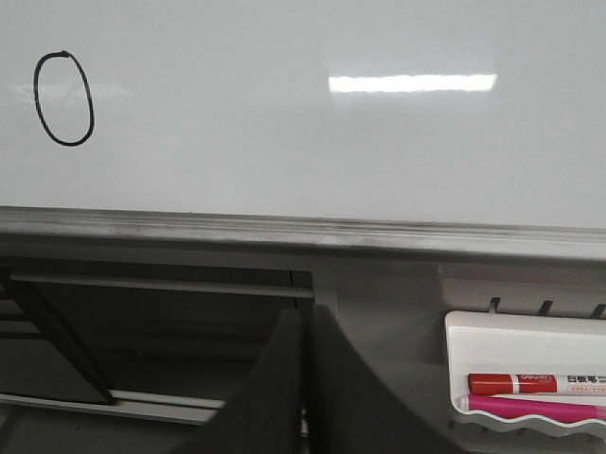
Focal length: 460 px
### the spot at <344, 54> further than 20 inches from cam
No.

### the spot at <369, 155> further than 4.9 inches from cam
Yes.

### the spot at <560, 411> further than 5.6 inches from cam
Yes.

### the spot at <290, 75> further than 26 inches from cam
No.

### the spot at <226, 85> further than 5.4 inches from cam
Yes.

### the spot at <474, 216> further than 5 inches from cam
Yes.

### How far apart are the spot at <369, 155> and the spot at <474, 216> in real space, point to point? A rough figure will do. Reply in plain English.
The segment joining the spot at <369, 155> and the spot at <474, 216> has a length of 3 inches.

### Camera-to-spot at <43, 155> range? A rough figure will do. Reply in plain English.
Along the camera's viewing axis, the spot at <43, 155> is 12 inches out.

